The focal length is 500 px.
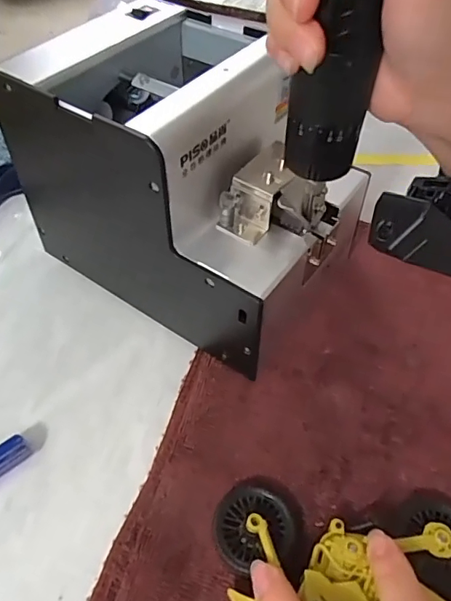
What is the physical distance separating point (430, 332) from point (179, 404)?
0.167 m

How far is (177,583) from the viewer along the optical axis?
0.231 meters

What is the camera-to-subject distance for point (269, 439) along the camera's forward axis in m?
0.275

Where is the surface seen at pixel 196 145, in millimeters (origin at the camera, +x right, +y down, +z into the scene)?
(-14, -73, 231)

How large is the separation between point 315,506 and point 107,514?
104 mm

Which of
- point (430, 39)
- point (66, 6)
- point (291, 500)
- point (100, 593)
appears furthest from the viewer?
point (66, 6)

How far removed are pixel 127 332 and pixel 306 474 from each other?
0.450ft

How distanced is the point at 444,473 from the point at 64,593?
7.62 inches

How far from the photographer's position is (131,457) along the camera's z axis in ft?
0.909

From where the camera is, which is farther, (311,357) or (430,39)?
(311,357)

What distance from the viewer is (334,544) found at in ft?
0.764

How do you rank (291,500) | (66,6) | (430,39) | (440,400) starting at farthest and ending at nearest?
(66,6), (440,400), (291,500), (430,39)

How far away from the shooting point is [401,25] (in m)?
0.165

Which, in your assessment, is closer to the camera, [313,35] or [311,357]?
[313,35]

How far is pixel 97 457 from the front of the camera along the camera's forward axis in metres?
0.277

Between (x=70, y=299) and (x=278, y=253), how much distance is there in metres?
0.155

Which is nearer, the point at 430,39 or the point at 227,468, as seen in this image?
the point at 430,39

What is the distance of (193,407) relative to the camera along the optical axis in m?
0.280

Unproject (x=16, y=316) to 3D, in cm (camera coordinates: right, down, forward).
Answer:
(-14.1, 1.0, 33.6)

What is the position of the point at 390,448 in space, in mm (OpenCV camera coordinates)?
(89, 79, 273)

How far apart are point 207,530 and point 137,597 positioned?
4.1 centimetres

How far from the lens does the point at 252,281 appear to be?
0.246 meters

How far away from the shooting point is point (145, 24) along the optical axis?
11.30 inches
